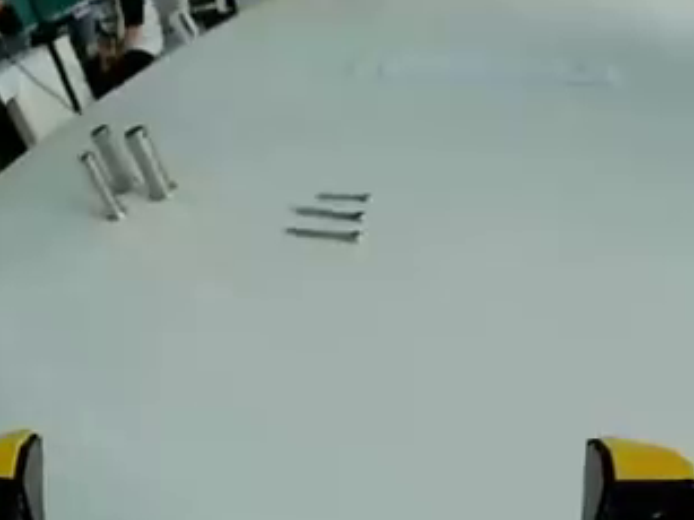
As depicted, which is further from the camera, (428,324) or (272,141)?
(272,141)

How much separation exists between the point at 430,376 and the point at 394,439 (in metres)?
0.04

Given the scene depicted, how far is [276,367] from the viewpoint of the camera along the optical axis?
232mm

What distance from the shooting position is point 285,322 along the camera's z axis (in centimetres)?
25.5

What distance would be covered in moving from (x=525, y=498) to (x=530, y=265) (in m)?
0.13

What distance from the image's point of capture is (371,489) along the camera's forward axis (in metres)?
0.18

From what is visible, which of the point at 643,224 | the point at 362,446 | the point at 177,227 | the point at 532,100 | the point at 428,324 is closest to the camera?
the point at 362,446

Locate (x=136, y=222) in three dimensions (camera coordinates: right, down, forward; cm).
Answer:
(-16.9, -2.9, 36.1)

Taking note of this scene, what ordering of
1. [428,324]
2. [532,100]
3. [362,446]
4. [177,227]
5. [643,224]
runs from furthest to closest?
1. [532,100]
2. [177,227]
3. [643,224]
4. [428,324]
5. [362,446]

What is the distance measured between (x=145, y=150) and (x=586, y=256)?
0.33 metres

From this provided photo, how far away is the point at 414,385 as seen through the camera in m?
0.21

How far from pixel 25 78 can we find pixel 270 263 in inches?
81.05

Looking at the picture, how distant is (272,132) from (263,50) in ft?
1.03

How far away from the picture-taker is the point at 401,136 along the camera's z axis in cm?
38.5

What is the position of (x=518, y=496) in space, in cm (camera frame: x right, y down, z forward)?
(6.8, 9.1, 16.2)

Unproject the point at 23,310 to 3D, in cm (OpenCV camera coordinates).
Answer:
(-24.0, 4.2, 30.0)

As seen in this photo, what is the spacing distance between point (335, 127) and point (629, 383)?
0.32 meters

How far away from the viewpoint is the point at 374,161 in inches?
14.25

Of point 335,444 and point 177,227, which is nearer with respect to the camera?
point 335,444

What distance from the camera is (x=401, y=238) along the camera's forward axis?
0.29 m

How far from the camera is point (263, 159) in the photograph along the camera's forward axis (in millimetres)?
399

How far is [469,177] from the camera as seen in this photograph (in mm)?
325
